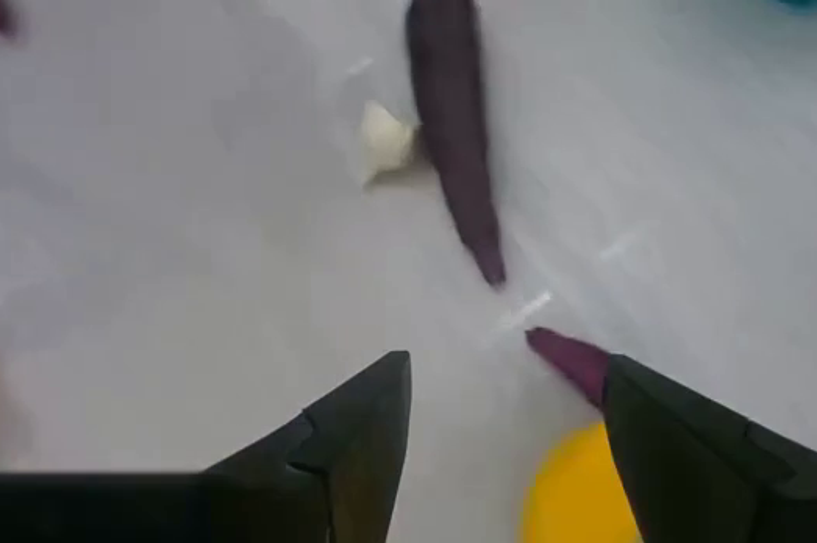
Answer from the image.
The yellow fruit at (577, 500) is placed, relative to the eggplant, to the right in this shot.
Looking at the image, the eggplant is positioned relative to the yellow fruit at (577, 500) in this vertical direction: up.
